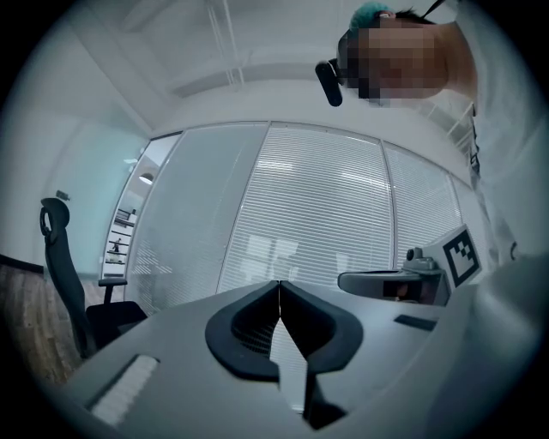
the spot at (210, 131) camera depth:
1188 mm
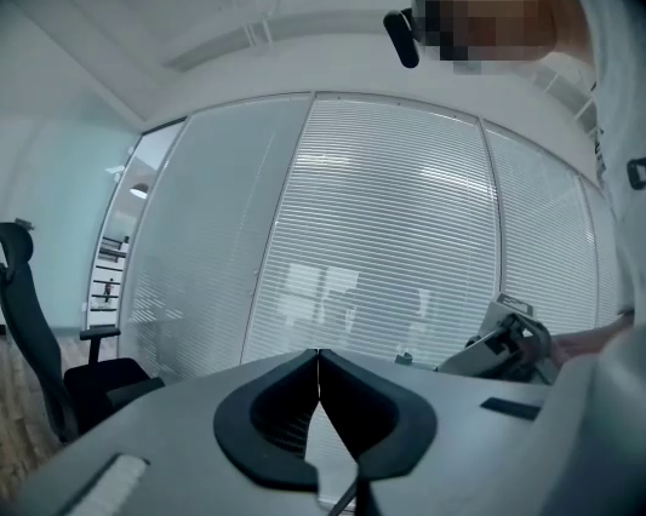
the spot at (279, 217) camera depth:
839 mm
